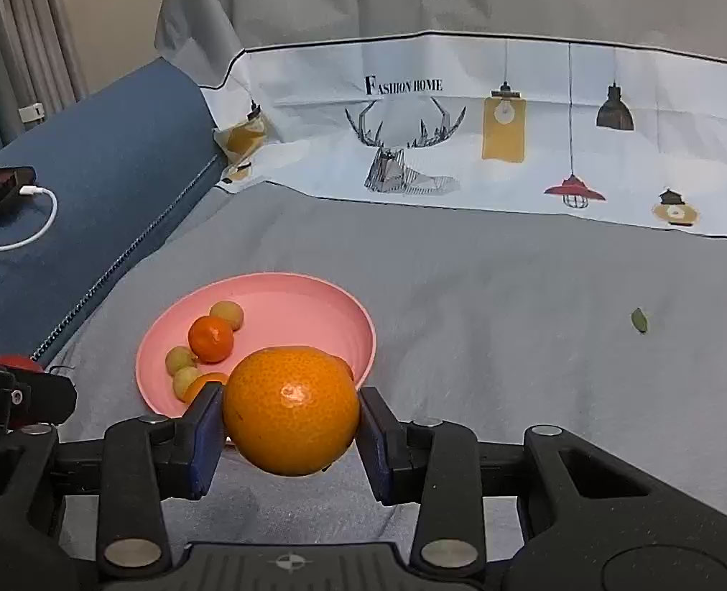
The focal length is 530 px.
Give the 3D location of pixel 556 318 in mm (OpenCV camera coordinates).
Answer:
(180, 23, 479)

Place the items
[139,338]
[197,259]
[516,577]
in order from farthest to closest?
[197,259]
[139,338]
[516,577]

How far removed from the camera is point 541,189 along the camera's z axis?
66.0cm

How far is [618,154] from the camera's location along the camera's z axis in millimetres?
681

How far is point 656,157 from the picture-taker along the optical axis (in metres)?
0.67

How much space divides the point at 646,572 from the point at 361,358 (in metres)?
0.38

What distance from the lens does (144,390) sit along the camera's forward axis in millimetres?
397

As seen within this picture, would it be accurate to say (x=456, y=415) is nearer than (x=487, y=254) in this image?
Yes

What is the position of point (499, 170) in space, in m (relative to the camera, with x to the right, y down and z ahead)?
(0.187, -0.166, 0.700)

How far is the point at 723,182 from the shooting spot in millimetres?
621

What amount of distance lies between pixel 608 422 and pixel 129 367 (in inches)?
15.79

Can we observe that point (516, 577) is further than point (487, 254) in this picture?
No

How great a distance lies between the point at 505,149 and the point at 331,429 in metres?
0.68

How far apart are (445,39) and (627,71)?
274 mm

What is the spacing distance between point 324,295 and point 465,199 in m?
0.26

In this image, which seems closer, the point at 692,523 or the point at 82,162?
the point at 692,523

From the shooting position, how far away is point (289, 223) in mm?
630

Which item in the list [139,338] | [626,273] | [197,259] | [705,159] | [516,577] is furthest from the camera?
[705,159]

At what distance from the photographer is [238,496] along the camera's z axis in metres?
0.35

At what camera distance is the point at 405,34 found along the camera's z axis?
705mm

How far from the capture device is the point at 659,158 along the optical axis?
66.6 cm

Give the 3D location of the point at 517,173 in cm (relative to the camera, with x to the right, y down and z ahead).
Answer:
(20.9, -15.9, 68.9)

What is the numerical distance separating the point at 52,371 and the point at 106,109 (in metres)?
0.35
